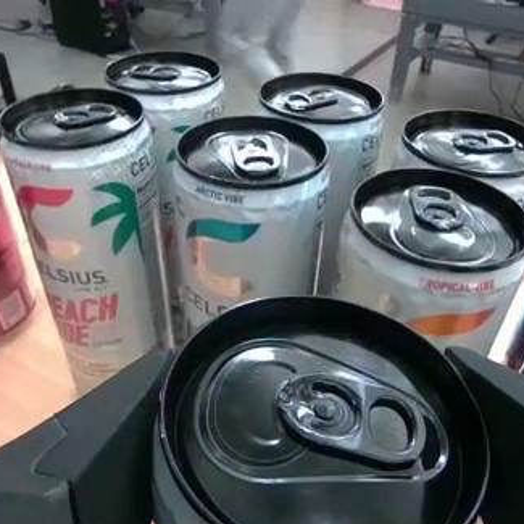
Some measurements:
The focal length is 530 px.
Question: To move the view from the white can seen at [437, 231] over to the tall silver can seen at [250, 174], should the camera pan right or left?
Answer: Left.

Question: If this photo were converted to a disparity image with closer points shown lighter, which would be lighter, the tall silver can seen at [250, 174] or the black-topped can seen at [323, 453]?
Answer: The black-topped can.

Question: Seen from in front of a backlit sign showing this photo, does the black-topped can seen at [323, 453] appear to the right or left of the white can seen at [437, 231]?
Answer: Left.

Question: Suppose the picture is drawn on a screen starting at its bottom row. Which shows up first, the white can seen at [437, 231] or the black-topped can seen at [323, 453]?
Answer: The black-topped can.

